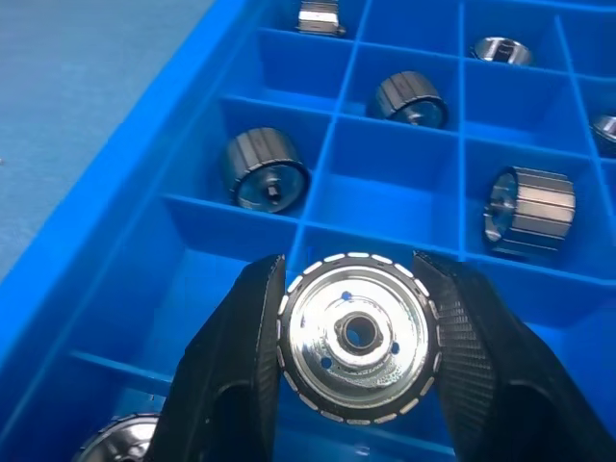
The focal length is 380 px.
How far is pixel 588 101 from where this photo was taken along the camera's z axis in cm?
18.1

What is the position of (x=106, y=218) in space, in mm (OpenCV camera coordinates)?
(-55, -4, 103)

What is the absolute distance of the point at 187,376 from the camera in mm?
62

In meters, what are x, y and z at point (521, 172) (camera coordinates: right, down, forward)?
(0.083, -0.023, 0.148)

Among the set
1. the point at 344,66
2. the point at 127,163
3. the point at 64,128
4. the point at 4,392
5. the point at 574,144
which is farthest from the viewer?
the point at 64,128

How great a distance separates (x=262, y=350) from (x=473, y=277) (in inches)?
1.86

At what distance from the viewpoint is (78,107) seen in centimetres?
23.7

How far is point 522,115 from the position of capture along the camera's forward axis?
0.633ft

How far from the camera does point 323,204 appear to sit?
170mm

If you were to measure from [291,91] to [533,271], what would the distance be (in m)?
0.15

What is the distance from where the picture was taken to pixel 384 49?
182 millimetres

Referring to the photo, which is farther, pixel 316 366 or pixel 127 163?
pixel 127 163

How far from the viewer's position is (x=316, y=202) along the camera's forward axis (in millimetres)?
147

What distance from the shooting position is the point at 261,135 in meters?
0.15

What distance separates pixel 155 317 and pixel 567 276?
5.50 inches

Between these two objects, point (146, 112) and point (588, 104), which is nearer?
point (146, 112)

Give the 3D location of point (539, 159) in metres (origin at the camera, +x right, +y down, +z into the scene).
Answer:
(0.091, -0.029, 0.150)

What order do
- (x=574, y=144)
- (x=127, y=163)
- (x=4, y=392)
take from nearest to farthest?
(x=4, y=392) < (x=127, y=163) < (x=574, y=144)

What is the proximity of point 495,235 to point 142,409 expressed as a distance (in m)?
0.14

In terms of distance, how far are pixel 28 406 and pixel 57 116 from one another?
0.676 feet

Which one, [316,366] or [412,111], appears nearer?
[316,366]

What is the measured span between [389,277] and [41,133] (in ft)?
0.76

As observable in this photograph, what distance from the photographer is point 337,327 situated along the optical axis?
0.09 meters
